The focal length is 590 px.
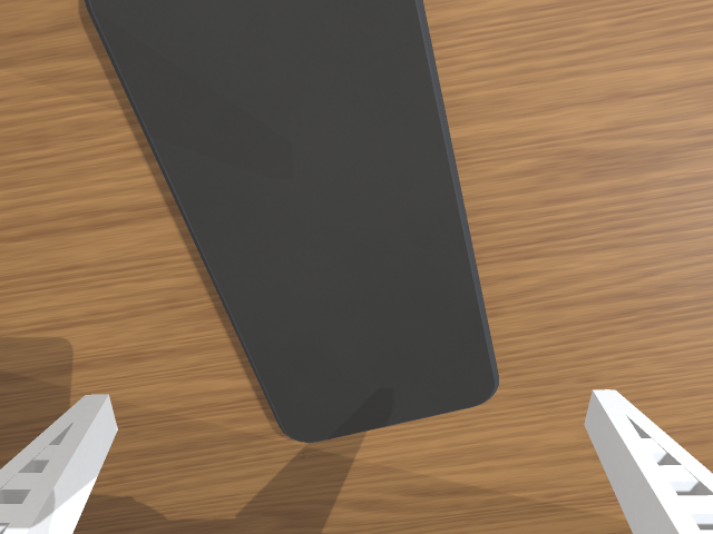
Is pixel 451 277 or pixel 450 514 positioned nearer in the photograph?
pixel 451 277

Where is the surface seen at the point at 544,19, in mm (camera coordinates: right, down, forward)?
(48, -63, 150)

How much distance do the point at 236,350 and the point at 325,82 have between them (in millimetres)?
95

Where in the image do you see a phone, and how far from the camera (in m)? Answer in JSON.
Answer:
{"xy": [316, 198], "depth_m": 0.164}

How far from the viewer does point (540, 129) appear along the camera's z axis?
0.164 m

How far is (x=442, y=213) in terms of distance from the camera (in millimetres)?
167

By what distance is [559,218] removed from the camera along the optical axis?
177 mm

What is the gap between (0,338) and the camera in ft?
0.634

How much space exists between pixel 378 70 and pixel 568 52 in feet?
0.167

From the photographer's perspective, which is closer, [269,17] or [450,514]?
[269,17]

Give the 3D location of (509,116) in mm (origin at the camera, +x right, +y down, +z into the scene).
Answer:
(42, -41, 162)

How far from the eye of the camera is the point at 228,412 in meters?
0.211

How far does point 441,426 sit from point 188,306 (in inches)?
3.93

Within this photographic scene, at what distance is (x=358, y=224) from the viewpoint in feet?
0.550

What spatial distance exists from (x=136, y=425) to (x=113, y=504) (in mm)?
44

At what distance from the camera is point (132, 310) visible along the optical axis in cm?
18.9

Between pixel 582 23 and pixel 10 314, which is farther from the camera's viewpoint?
pixel 10 314

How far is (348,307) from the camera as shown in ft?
0.594
